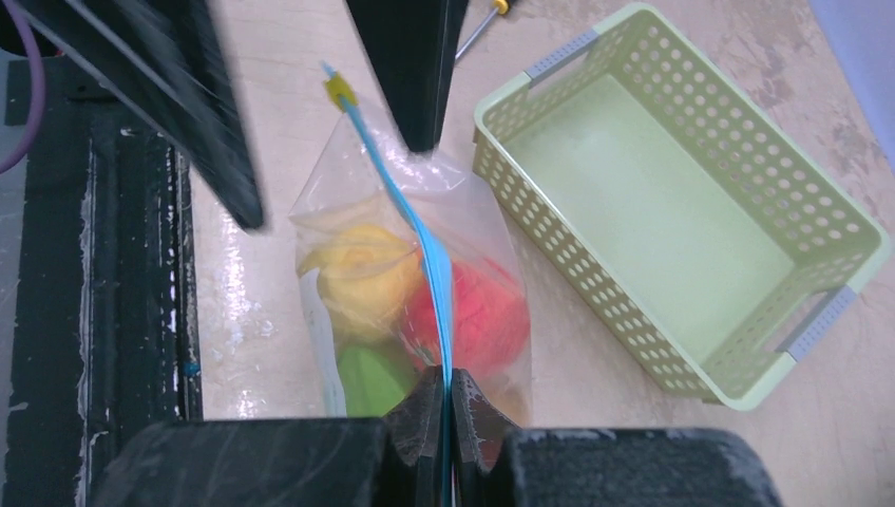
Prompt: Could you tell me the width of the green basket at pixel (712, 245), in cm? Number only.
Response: 29.5

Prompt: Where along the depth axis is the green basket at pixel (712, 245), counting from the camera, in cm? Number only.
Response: 43.3

